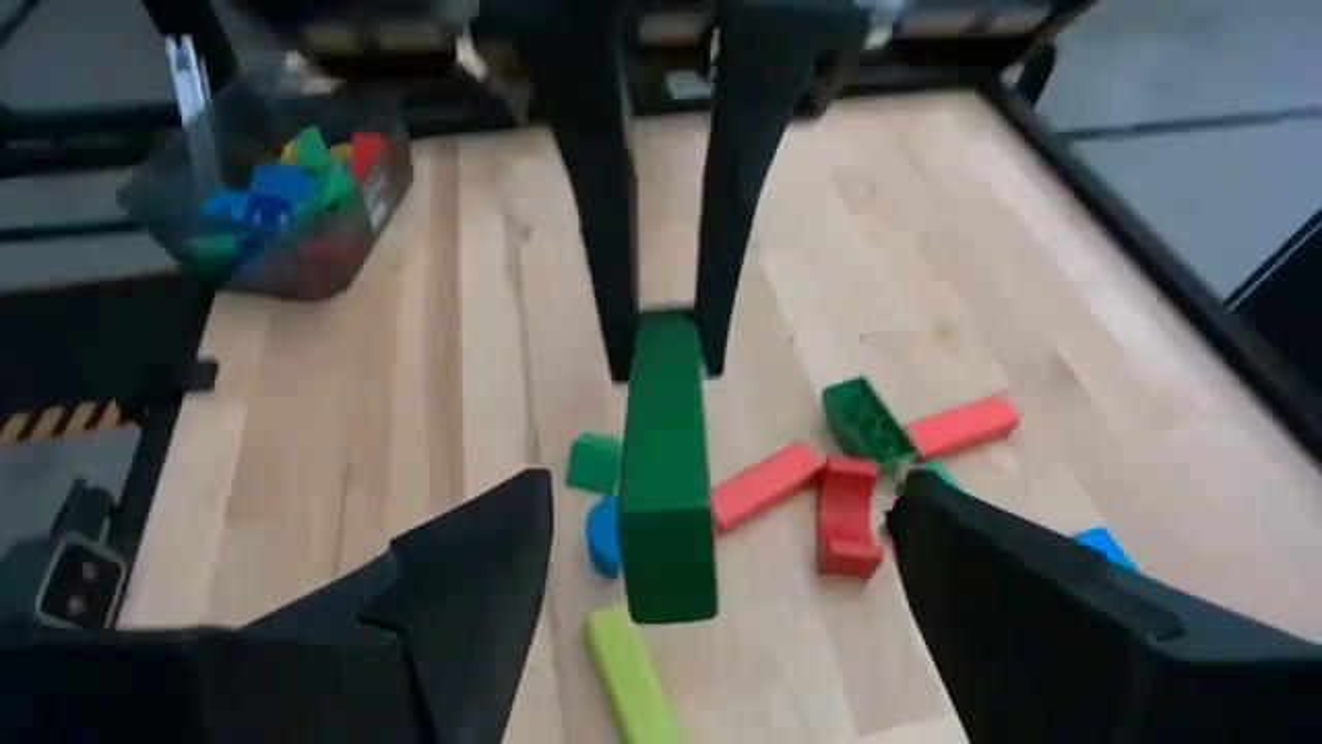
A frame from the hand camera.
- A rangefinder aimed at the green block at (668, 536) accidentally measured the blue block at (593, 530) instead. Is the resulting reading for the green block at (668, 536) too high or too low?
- Too high.
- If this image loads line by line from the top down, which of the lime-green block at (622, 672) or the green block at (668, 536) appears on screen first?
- The green block.
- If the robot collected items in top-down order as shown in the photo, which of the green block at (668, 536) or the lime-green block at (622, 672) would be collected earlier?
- The green block.
